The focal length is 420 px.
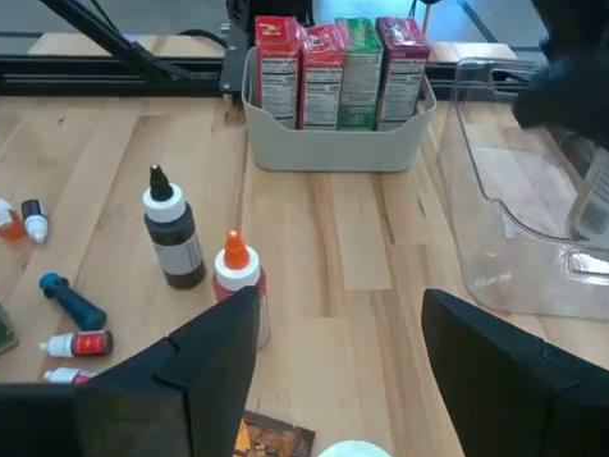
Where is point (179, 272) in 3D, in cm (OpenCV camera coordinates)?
(-10.0, 3.5, 33.5)

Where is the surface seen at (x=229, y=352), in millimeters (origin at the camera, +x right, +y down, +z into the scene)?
(-14, 23, 78)

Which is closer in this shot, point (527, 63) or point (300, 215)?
point (300, 215)

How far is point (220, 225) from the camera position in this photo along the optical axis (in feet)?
1.320

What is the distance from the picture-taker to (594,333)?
33.9 cm

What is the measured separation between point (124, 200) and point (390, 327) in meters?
0.287

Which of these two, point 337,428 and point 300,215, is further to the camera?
point 300,215

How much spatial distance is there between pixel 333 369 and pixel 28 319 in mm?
243

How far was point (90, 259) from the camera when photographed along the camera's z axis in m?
0.371

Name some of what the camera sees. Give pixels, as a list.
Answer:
- clear tray [544, 242]

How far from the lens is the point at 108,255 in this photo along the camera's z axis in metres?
0.373

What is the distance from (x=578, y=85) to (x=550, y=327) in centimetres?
21.8

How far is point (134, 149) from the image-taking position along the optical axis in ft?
1.559

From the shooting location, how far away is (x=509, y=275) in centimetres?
32.1

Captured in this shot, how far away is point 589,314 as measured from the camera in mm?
339

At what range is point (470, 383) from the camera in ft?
0.263

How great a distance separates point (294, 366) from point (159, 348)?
0.838 ft

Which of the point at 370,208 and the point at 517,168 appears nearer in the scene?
the point at 370,208
